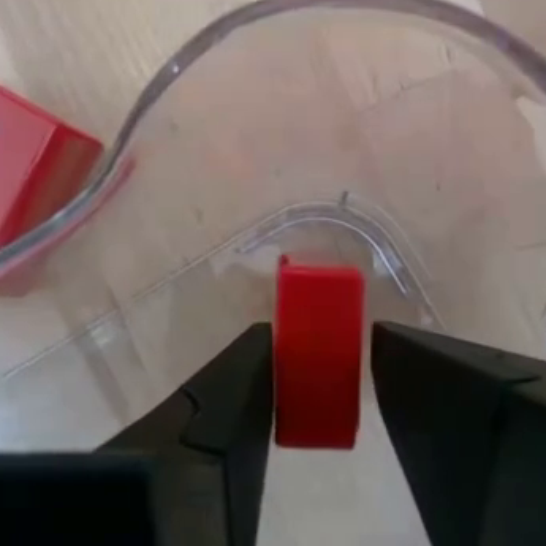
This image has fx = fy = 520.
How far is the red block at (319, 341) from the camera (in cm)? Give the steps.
Actual size: about 3.4 cm
Endpoints: (319, 263), (319, 448)
Size in pixels = 448 - 263 = 185 px
Depth = focal length * actual size / size in pixels = 520 * 3.4 / 185 = 9.6 cm
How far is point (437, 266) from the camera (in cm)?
15.6
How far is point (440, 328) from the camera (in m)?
0.16
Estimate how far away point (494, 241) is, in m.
0.15
